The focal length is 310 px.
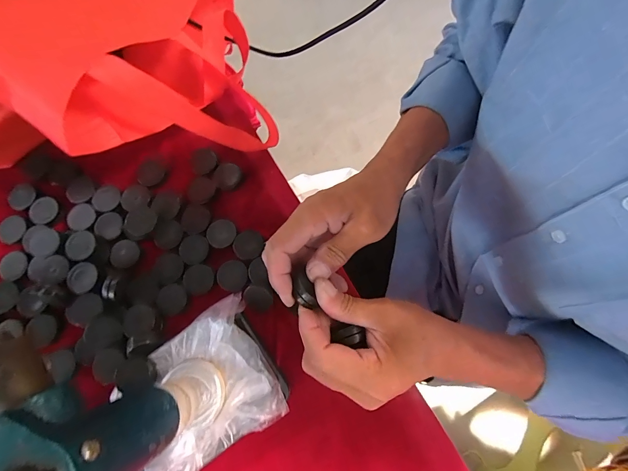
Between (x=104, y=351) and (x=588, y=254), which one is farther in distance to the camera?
(x=104, y=351)

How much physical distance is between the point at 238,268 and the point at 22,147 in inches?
11.59

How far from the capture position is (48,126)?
24.8cm

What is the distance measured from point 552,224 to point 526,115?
90mm

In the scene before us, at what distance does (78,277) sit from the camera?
32.6cm

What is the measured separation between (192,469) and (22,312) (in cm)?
25.0

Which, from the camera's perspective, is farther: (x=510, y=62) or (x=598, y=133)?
(x=510, y=62)

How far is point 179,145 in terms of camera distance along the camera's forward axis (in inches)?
14.73

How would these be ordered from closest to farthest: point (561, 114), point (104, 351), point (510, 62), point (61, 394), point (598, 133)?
point (61, 394)
point (598, 133)
point (561, 114)
point (510, 62)
point (104, 351)

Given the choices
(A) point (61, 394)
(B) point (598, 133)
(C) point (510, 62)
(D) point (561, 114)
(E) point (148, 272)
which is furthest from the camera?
(E) point (148, 272)

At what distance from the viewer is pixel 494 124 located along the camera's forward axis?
286 mm

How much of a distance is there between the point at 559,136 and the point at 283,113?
1207 mm

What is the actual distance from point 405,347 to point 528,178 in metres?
0.18

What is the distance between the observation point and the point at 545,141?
0.23 meters

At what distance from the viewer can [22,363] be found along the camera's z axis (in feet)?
0.56

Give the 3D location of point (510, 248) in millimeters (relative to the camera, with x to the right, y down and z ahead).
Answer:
(195, 12, 313)

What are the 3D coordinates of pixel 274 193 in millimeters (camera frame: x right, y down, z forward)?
(-47, -49, 371)

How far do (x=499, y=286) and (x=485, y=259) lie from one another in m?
0.03

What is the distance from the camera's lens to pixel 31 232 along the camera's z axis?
356 millimetres

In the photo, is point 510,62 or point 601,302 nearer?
point 601,302

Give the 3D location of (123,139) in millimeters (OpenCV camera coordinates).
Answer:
(-176, -89, 290)

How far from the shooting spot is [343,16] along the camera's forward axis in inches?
73.96

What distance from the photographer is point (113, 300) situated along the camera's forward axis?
322 millimetres
